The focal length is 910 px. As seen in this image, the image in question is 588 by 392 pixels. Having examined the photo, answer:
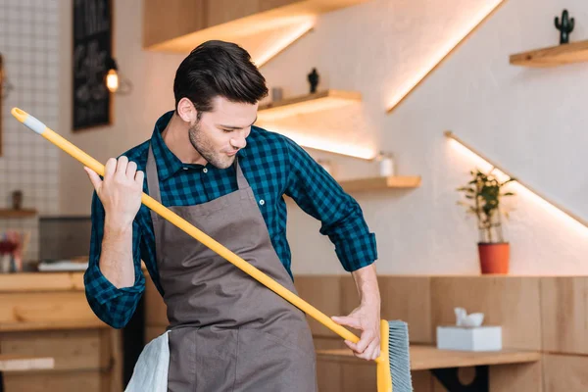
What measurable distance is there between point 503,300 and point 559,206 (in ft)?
1.23

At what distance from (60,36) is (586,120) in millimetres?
4410

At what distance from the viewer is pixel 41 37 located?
6402 millimetres

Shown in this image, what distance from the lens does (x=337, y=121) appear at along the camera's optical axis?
4.13 meters

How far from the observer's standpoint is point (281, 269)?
185cm

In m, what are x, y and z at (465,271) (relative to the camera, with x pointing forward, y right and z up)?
(3.47, 0.66, -0.29)

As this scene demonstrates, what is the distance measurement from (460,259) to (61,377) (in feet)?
7.39

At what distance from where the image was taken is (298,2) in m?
3.96

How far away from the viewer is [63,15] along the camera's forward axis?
6.45m

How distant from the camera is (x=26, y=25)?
6348 mm

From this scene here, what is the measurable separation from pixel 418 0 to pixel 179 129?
7.00 feet

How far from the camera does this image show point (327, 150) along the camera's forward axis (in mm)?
4168

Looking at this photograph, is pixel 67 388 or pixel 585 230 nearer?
pixel 585 230

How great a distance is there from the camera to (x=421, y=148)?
369 centimetres

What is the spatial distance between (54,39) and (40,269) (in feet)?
8.03

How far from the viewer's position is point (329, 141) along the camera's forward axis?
418cm

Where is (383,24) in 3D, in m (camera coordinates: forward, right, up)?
(3.89, 0.38, 0.73)

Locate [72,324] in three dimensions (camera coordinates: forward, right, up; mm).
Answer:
(4449, -1084, -629)

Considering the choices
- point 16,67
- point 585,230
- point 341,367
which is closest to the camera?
point 585,230

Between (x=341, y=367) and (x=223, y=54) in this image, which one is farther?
(x=341, y=367)

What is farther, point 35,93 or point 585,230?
point 35,93

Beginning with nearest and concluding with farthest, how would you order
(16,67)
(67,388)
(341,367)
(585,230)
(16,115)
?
(16,115) → (585,230) → (341,367) → (67,388) → (16,67)

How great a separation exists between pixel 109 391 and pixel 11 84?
259 cm
